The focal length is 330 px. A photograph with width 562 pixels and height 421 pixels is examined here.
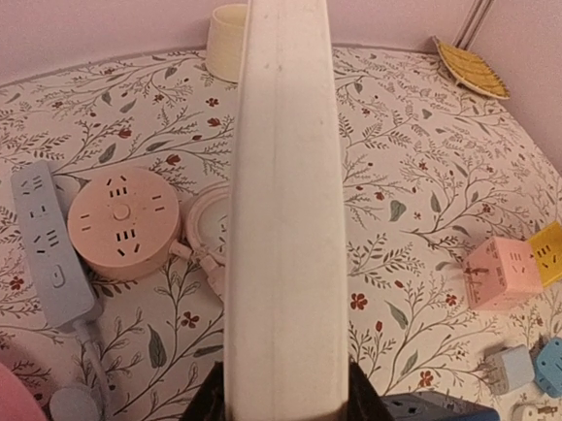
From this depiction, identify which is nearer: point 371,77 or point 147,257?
point 147,257

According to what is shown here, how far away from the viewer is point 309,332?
0.071 m

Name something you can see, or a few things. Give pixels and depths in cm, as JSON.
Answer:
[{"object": "pale blue strip", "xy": [46, 242], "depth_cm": 22.8}]

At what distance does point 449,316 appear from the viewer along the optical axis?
0.286 meters

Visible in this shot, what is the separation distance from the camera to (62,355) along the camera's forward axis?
206 millimetres

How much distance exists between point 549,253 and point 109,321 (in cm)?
44.2

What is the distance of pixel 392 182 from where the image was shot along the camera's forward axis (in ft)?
1.227

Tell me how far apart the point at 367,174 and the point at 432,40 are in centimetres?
52.6

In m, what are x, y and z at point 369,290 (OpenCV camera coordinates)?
(0.081, 0.073, 0.290)

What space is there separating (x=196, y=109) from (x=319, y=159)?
343 millimetres

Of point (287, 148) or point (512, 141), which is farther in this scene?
point (512, 141)

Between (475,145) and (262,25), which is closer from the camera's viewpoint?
(262,25)

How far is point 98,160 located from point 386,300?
326mm

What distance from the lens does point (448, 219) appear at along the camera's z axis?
1.173ft

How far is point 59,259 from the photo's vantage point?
22.4 cm

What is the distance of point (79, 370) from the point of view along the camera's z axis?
0.204 meters

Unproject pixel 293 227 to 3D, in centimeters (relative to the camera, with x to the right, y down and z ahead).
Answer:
(0.3, 0.4, 7.9)

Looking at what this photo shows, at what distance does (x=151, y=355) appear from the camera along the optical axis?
22.5 cm
